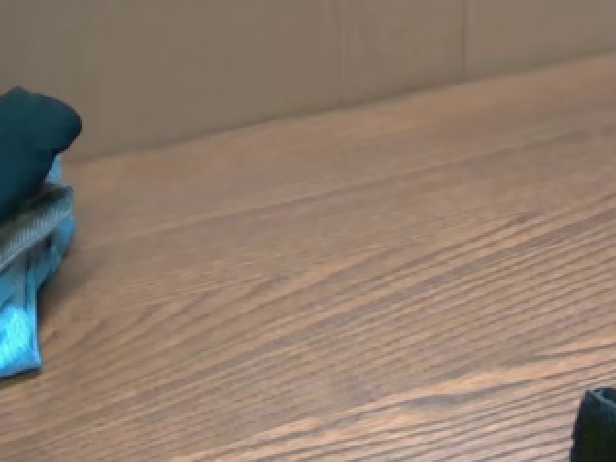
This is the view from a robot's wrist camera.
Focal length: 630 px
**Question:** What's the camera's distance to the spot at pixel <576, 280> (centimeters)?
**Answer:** The depth is 39 cm.

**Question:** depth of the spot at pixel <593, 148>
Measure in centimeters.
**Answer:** Its depth is about 53 cm.

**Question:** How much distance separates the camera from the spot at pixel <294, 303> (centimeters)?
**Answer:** Roughly 39 cm.

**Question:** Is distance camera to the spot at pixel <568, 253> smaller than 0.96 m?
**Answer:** yep

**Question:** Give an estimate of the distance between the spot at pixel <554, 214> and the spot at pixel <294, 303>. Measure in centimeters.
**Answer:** Around 20 cm, point to point.

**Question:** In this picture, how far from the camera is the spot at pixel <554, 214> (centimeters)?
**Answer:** It's roughly 45 cm from the lens.

